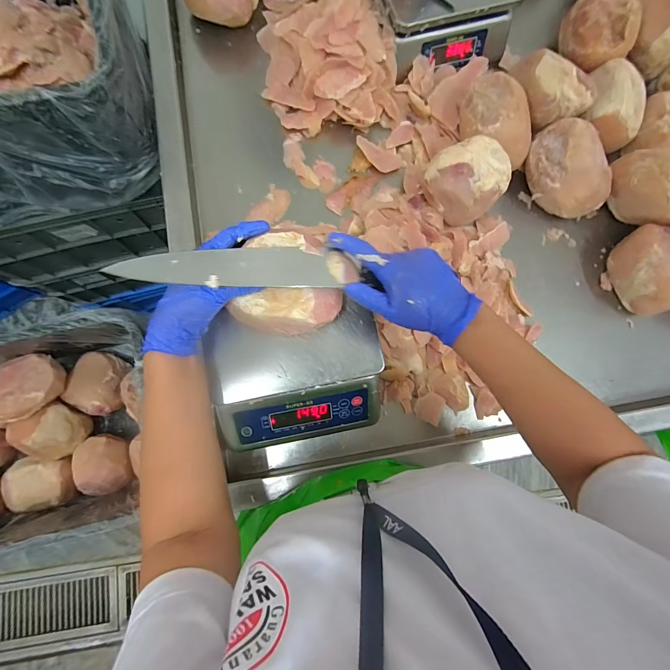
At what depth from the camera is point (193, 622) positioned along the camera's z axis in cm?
25.1

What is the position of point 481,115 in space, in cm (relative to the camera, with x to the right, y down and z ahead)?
(23.5, -35.2, 55.5)

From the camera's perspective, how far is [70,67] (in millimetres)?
558

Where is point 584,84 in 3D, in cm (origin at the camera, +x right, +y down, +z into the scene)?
(41.0, -41.2, 56.8)

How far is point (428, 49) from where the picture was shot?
1.912 feet

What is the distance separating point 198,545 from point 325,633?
182 mm

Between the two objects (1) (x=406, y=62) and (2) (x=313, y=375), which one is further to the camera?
(1) (x=406, y=62)

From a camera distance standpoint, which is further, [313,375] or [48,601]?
[48,601]

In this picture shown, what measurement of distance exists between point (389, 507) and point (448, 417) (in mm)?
302

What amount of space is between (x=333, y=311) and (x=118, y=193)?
0.473 m

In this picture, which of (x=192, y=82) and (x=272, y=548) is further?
(x=192, y=82)

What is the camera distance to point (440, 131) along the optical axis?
0.624m

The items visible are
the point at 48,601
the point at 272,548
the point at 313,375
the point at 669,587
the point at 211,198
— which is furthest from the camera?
the point at 48,601

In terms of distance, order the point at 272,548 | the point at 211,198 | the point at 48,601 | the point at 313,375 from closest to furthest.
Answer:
the point at 272,548 → the point at 313,375 → the point at 211,198 → the point at 48,601

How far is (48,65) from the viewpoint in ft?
1.777

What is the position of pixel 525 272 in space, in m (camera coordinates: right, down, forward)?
(0.335, -0.110, 0.608)

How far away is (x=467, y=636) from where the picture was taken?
0.180 m

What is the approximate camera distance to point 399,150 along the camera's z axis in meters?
0.618

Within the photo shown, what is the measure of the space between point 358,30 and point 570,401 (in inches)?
24.54

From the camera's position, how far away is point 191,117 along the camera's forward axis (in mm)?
590

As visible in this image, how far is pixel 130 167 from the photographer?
557mm

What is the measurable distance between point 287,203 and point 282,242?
0.251 meters

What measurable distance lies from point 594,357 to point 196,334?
2.046 feet
